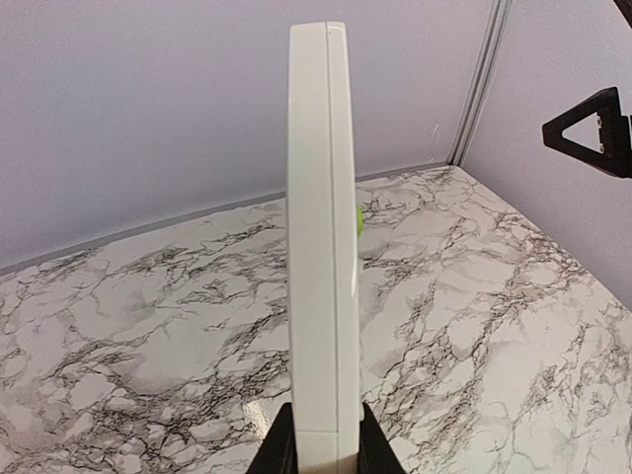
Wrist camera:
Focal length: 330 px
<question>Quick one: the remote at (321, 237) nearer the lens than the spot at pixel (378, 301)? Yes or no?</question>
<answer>Yes.</answer>
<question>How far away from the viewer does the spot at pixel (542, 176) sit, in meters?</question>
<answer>Around 0.638 meters.</answer>
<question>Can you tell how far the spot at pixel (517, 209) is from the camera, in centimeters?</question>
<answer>Around 71.8 centimeters.</answer>
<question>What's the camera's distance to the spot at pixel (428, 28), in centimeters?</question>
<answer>Around 54.8 centimeters.</answer>
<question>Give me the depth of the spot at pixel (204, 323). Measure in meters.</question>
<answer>Around 0.375 meters.</answer>
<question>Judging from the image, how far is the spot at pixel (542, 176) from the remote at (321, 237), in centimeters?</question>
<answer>Around 77.4 centimeters.</answer>
